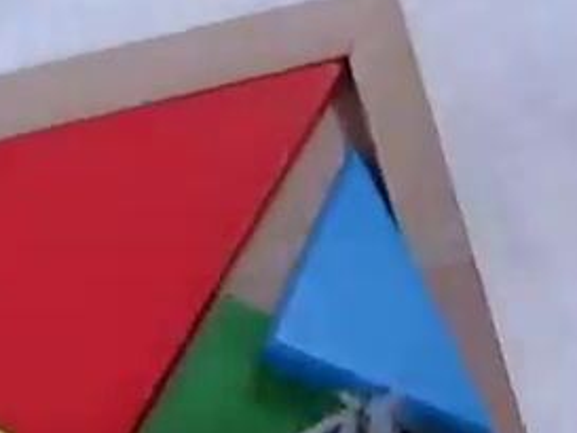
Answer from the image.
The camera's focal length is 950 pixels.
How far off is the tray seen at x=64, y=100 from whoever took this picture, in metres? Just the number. 0.139
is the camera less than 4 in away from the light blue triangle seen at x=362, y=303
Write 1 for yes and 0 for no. 0
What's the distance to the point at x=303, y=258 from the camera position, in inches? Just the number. 5.3
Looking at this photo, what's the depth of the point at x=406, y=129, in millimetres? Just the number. 138
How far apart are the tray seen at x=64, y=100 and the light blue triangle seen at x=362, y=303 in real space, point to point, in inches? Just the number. 2.0
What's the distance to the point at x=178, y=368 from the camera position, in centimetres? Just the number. 13.3
